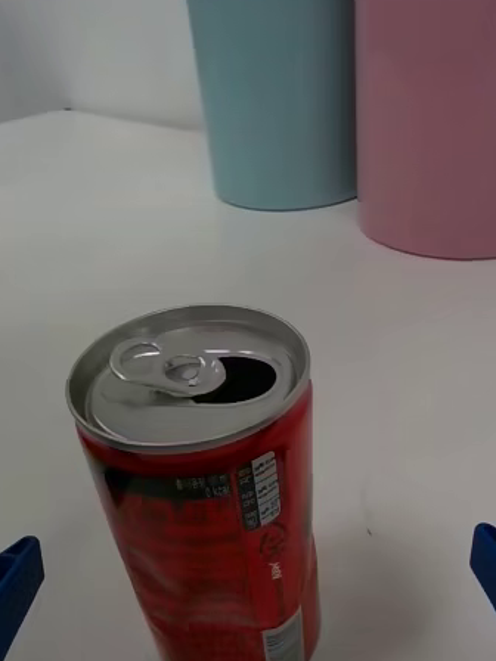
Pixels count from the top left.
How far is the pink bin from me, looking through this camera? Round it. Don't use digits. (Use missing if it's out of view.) thirteen inches
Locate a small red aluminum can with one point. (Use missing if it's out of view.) 208,515
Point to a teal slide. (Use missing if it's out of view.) missing
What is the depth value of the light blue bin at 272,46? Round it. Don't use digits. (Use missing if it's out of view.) seventeen inches
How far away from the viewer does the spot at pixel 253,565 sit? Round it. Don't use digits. five inches
